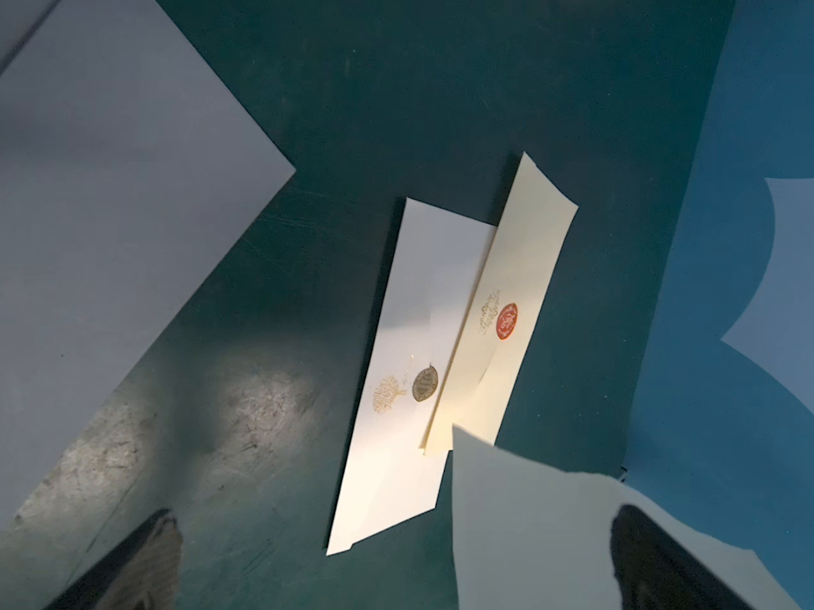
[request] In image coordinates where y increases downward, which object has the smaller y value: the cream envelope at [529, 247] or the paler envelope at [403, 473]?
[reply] the cream envelope
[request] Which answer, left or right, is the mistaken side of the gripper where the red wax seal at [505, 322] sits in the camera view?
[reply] left
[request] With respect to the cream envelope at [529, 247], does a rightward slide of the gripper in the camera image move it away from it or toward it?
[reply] toward it
